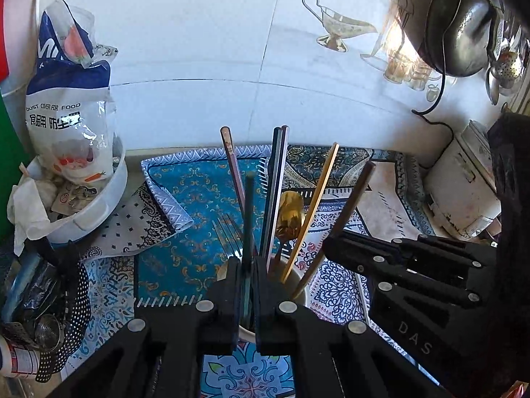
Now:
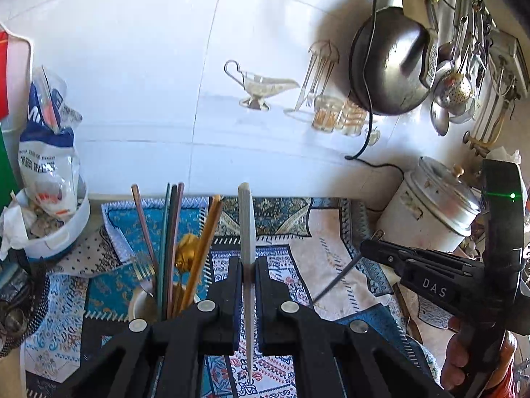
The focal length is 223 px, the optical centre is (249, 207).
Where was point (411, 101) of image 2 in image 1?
[474, 67]
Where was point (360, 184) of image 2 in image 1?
[417, 138]
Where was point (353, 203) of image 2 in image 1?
[407, 157]
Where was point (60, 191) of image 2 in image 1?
[90, 149]
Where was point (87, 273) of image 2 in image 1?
[131, 250]
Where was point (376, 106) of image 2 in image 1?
[447, 66]
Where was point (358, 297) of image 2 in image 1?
hidden
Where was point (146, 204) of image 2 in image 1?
[198, 155]
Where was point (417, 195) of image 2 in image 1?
[471, 158]
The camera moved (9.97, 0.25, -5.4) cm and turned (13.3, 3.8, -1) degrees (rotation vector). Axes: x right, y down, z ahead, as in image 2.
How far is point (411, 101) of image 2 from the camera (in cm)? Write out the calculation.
Same point in image 1: (474, 67)
Lens distortion: too large to triangulate
Depth ≈ 32.5 cm
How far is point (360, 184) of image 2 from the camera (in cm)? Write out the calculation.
Same point in image 1: (417, 138)
Lens distortion: too large to triangulate
Depth ≈ 53.6 cm
